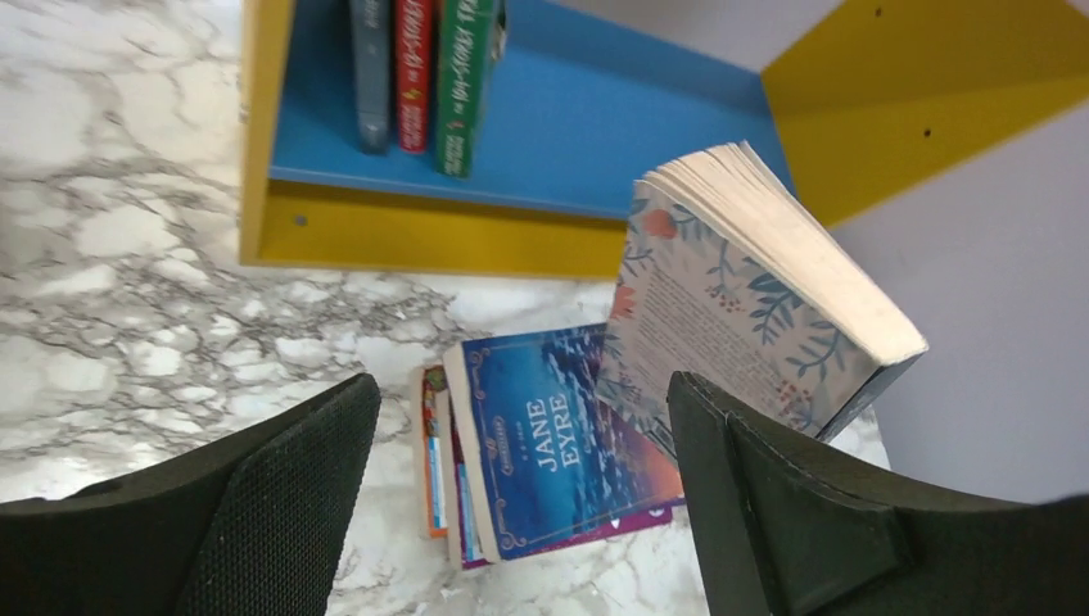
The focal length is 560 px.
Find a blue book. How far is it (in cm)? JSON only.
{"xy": [565, 471], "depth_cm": 39.3}
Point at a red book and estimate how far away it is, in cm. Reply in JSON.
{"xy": [410, 122], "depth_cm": 33.1}
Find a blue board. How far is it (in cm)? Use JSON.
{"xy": [610, 102], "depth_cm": 47.3}
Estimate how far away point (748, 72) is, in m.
0.600
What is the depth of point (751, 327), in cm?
24.3
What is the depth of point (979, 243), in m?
0.689
